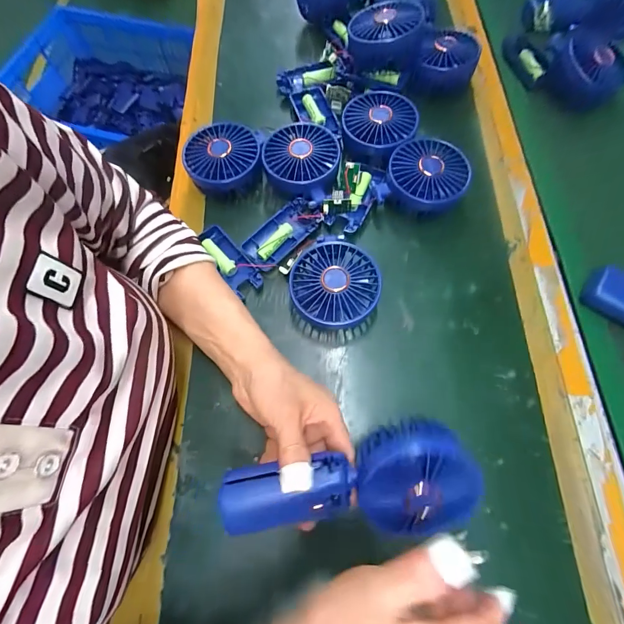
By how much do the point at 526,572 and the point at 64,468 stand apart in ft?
1.119

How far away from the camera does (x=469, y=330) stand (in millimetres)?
337

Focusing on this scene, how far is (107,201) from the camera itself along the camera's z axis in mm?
268

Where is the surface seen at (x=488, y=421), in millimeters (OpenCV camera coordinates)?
(162, 101, 308)

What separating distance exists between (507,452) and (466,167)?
287 millimetres

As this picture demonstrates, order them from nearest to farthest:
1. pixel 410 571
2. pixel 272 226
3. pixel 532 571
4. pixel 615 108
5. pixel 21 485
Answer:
pixel 21 485 → pixel 410 571 → pixel 532 571 → pixel 272 226 → pixel 615 108

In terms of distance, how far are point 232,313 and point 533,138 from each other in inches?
23.37

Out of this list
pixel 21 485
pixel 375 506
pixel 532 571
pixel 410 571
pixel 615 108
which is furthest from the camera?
pixel 615 108

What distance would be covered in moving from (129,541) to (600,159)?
0.811m

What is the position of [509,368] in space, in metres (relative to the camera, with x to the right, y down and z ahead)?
(0.189, 0.054, 0.323)

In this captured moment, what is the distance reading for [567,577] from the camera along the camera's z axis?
26.7 centimetres

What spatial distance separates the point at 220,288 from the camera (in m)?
0.303

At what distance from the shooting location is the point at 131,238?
11.80 inches

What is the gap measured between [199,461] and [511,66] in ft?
2.113

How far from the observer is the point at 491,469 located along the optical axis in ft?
0.970

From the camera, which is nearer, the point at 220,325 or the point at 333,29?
the point at 220,325

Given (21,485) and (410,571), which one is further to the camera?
(410,571)

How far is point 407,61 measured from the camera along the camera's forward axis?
40.5 cm

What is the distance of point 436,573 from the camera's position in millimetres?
176

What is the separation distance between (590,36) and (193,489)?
789mm

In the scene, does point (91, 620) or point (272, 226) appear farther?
point (272, 226)

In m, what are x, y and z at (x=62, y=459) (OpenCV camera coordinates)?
(-0.130, 0.077, 0.176)

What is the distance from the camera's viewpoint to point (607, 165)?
22.66 inches
